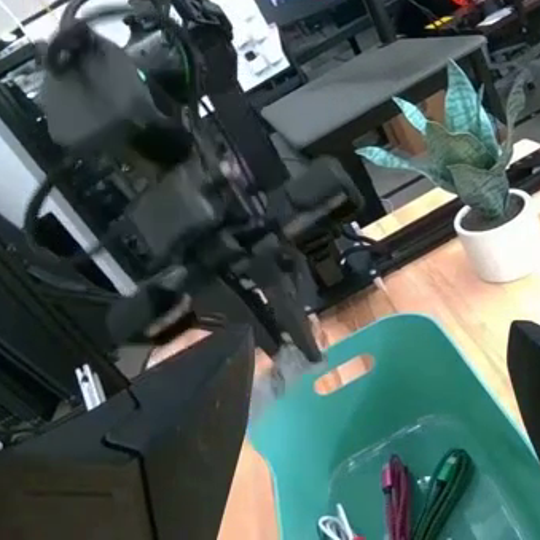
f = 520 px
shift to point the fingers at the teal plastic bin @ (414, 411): 6 cm right and 26 cm down
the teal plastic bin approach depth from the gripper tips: 31 cm
